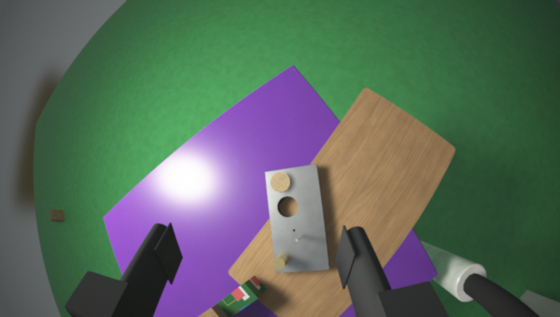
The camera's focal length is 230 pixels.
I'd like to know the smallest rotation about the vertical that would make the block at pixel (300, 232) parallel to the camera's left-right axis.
84 degrees
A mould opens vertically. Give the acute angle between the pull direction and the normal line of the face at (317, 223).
0 degrees
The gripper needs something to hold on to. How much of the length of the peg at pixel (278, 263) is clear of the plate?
4.0 centimeters
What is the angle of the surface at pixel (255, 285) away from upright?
0 degrees
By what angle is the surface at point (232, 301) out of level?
0 degrees
